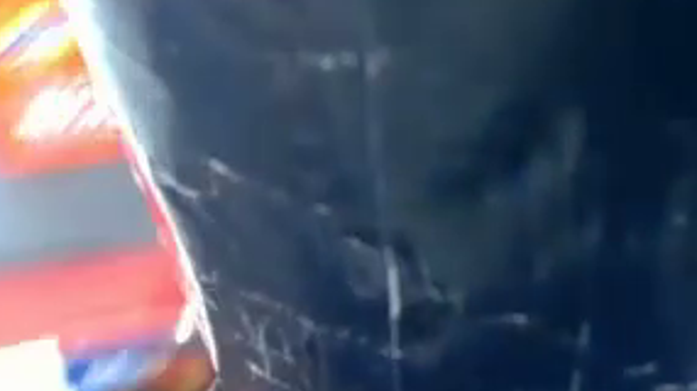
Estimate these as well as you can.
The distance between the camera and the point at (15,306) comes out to 37.9 cm.
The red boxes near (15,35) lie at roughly 37.8 cm from the camera.
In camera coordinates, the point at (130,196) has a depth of 40.7 cm.
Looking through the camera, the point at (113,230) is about 38.9 cm away.
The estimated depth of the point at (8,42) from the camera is 38.0 cm.
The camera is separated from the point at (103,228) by 39.0 cm.
